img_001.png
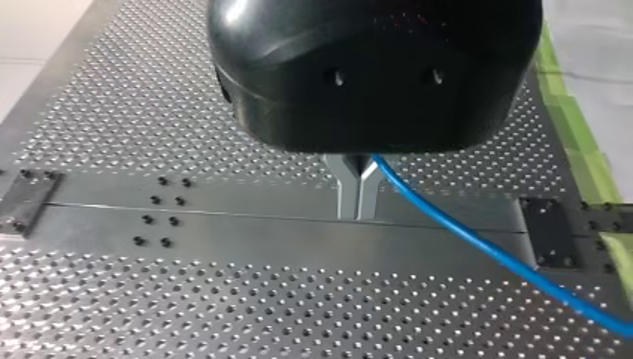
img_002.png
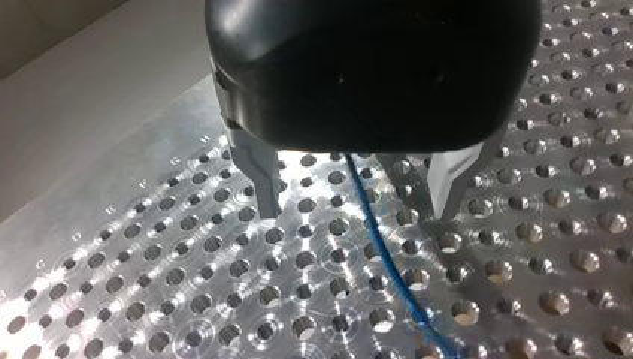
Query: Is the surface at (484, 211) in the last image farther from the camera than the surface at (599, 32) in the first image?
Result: no
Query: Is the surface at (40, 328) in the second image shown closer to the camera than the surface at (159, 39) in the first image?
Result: yes
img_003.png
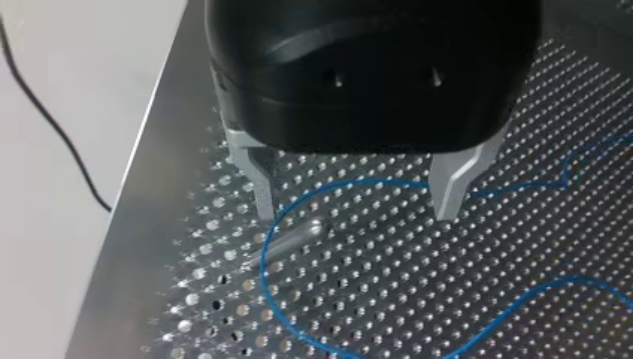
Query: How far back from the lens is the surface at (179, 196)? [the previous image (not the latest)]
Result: 224 mm
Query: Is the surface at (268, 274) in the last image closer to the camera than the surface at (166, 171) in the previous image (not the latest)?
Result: no
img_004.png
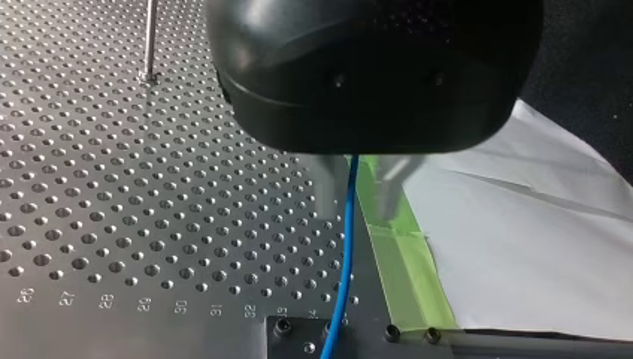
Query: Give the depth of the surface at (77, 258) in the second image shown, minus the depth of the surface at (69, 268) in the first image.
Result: -277 mm
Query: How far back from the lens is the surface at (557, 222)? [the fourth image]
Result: 472 mm
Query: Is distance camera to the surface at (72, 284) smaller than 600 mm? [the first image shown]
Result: yes
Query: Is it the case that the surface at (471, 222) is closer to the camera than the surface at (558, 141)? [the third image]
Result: yes
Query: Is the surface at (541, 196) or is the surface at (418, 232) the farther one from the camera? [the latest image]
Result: the surface at (541, 196)
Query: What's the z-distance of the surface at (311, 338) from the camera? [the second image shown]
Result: 161 mm
